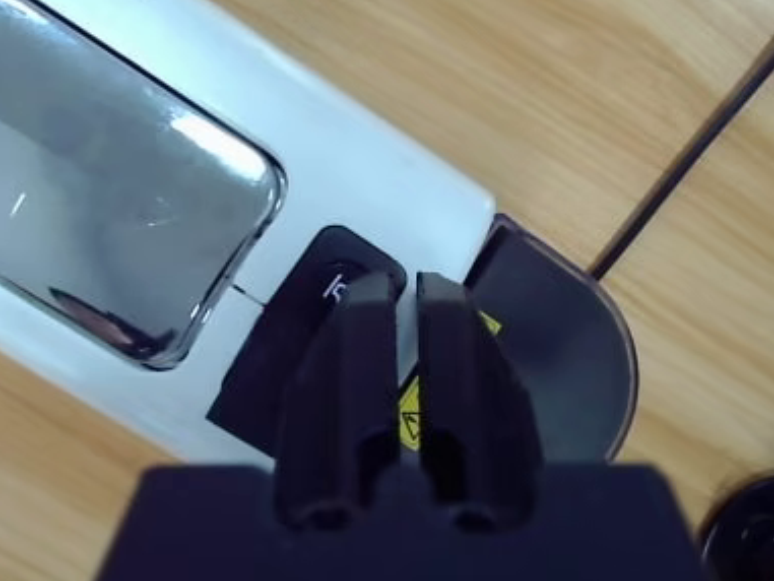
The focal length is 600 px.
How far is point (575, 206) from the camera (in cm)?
34.0
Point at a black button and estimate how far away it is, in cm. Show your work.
Position in the image: (336, 259)
Edges: (235, 436), (371, 246)
Apparent span = √((371 − 235)² + (436 − 246)²) = 234 px
True span ≈ 4.8 cm
Depth = focal length × true span / apparent span = 600 × 4.8 / 234 = 12.3 cm
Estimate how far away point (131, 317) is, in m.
0.120
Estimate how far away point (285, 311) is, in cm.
11.9
